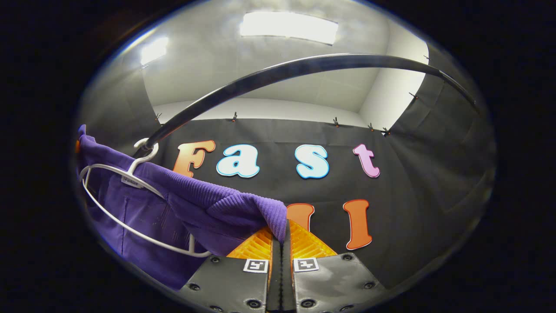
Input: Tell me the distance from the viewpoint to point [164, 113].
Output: Somewhere near 627 mm.
